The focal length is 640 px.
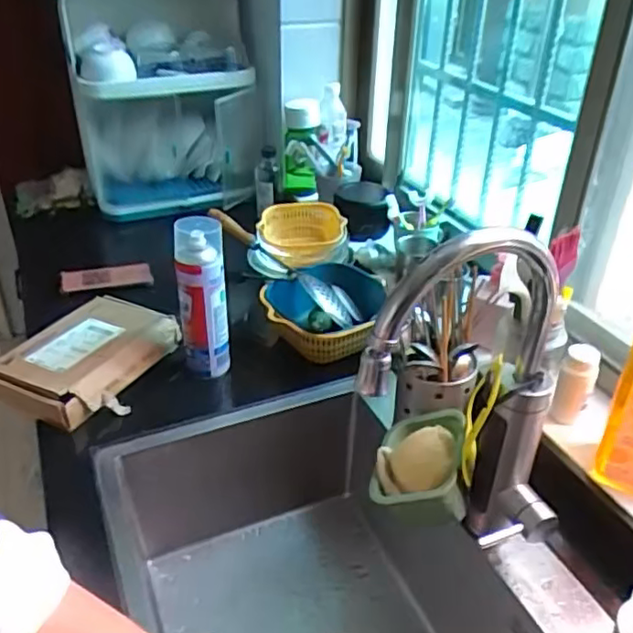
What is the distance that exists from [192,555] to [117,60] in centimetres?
95.5

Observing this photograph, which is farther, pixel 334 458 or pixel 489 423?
pixel 334 458

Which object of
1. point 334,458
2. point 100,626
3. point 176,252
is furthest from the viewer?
point 334,458

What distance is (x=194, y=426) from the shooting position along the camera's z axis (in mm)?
855

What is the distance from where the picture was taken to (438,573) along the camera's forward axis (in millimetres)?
1066

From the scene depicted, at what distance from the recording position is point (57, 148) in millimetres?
1458

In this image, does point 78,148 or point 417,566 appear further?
point 78,148

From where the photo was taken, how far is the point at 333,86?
1.27m

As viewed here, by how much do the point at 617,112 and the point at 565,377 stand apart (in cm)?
33.5

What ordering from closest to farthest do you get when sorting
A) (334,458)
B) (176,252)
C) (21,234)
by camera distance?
(176,252)
(334,458)
(21,234)

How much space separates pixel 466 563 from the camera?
1.05m

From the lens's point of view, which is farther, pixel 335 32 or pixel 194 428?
pixel 335 32

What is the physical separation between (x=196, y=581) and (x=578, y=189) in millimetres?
751

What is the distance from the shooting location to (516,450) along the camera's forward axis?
2.106 ft

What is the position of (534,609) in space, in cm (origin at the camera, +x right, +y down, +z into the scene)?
(22.2, 29.8, 64.6)

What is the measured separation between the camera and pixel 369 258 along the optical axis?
112.3 centimetres

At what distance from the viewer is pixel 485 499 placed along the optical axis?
2.241 ft

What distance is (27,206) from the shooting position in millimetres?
1378

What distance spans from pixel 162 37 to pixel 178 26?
6.0 cm

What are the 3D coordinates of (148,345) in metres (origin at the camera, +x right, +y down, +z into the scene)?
(-0.244, 0.042, 0.923)

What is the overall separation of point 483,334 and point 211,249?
0.39m

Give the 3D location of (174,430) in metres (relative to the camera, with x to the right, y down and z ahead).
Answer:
(-0.191, 0.153, 0.854)

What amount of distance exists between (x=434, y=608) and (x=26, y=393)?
74.1cm
